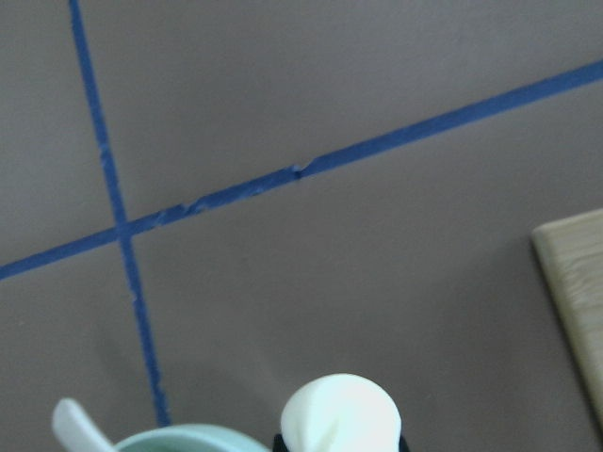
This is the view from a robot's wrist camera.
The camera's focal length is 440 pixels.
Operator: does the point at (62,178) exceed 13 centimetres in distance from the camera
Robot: yes
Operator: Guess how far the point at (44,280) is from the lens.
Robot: approx. 31.0 centimetres
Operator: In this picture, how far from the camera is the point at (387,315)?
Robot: approx. 24.4 centimetres
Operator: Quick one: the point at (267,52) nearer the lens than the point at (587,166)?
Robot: no
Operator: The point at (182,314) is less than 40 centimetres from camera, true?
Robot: yes
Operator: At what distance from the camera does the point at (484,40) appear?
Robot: approx. 24.2 centimetres
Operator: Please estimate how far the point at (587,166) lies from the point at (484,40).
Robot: approx. 8.7 centimetres
